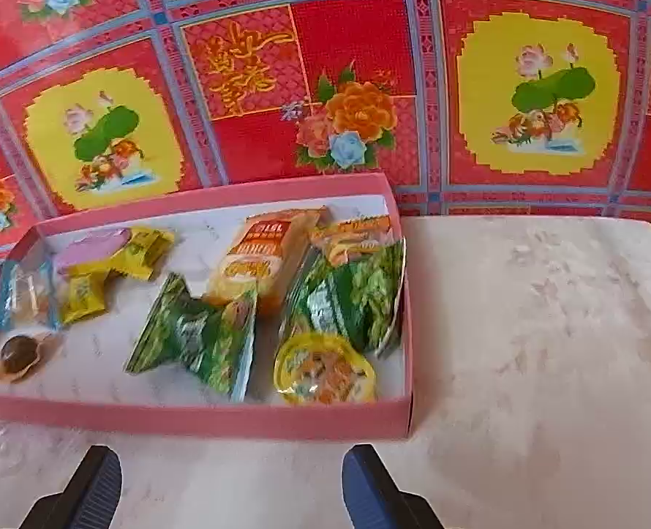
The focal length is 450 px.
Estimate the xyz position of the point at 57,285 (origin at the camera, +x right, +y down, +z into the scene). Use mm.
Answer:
(-173, 9, 255)

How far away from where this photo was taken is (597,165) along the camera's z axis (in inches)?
10.74

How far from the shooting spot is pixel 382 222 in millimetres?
260

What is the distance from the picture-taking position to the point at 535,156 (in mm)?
276

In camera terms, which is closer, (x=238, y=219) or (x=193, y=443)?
(x=193, y=443)

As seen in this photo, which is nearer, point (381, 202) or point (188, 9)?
point (188, 9)

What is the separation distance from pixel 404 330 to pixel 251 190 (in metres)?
0.16

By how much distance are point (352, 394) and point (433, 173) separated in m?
0.17

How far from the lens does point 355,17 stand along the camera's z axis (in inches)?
9.04

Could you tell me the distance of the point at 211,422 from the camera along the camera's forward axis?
0.17 meters

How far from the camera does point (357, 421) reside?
6.61 inches

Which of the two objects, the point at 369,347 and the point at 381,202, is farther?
the point at 381,202

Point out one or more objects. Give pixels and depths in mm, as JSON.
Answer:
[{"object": "table", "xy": [562, 432], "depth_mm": 168}]

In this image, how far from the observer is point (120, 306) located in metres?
0.26

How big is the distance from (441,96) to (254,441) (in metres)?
0.22

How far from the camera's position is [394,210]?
0.842 ft

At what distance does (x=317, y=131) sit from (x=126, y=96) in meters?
0.12

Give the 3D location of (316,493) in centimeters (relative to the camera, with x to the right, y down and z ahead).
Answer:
(-0.1, 9.0, 16.1)
